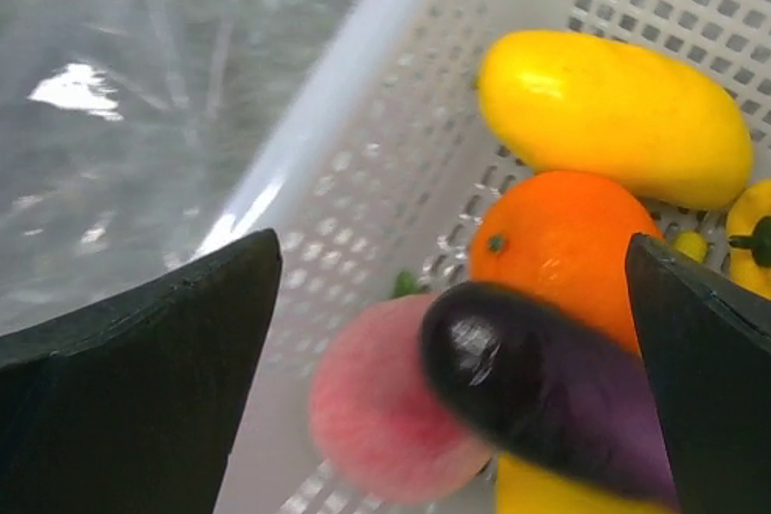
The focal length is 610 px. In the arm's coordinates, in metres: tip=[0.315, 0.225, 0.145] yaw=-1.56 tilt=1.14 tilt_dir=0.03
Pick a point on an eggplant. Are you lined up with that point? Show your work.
Eggplant: at (547, 390)
Spot straight below the gripper: (472, 278)
Gap right in the image ≈ 0.024 m
Gap up in the image ≈ -0.034 m
Image right, in the arm's axes = (cos(yaw), sin(yaw)) = (cos(-1.56), sin(-1.56)) = (0.011, -1.000)
Image up, in the arm's axes = (-sin(yaw), cos(yaw)) = (1.000, 0.011)
Move = gap right × image right + gap up × image up = 0.024 × (0.011, -1.000) + (-0.034) × (1.000, 0.011) = (-0.034, -0.024) m
Goal = tip + move = (0.315, 0.225) + (-0.034, -0.024) = (0.281, 0.201) m
Length of the move = √((-0.034)² + (-0.024)²) = 0.042 m
Lined up (within 0.02 m)? 0.042 ≥ 0.02, so no
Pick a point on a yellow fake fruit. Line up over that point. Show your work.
Yellow fake fruit: at (586, 103)
Spot straight below the gripper: (472, 278)
Gap right in the image ≈ 0.043 m
Gap up in the image ≈ 0.065 m
Image right, in the arm's axes = (cos(yaw), sin(yaw)) = (cos(-1.56), sin(-1.56)) = (0.011, -1.000)
Image up, in the arm's axes = (-sin(yaw), cos(yaw)) = (1.000, 0.011)
Move = gap right × image right + gap up × image up = 0.043 × (0.011, -1.000) + 0.065 × (1.000, 0.011) = (0.065, -0.042) m
Goal = tip + move = (0.315, 0.225) + (0.065, -0.042) = (0.380, 0.183) m
Length of the move = √(0.065² + (-0.042)²) = 0.077 m
Lined up to begin with (within 0.02 m)? 0.077 ≥ 0.02, so no
